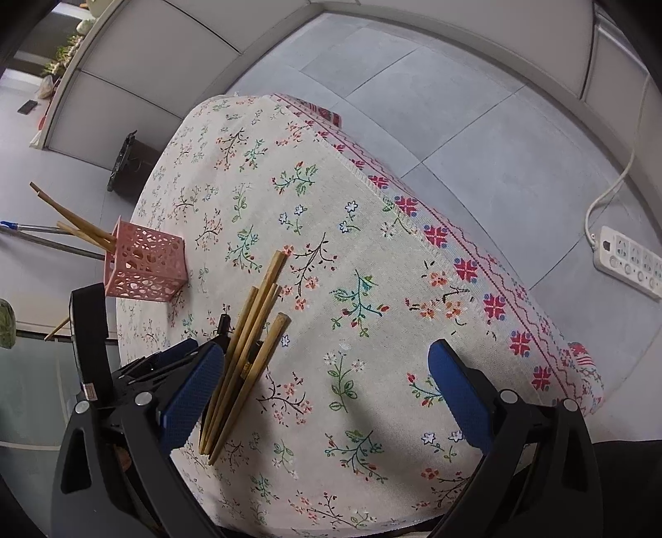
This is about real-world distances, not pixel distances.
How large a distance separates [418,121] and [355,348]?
19.19 inches

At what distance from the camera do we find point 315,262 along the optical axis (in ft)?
0.629

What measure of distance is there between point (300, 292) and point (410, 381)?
103 mm

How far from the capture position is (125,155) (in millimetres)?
678

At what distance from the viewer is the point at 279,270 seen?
0.684 ft

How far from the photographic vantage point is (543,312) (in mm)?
129

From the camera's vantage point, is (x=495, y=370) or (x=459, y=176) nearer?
(x=495, y=370)

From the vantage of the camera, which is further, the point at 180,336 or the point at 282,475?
the point at 180,336

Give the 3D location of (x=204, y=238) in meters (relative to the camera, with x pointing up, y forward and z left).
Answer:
(0.041, 0.276, 0.144)

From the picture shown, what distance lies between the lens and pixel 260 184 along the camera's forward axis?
0.237 m

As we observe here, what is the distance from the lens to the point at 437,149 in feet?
1.357

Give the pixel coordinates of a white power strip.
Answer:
(629, 261)

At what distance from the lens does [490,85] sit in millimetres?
354

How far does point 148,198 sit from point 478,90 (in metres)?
0.724

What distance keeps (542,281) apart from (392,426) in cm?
35.2

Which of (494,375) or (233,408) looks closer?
(494,375)

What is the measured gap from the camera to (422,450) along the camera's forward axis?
12.9 cm

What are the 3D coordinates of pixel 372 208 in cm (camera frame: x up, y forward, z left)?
(4.4, 16.8, -3.2)
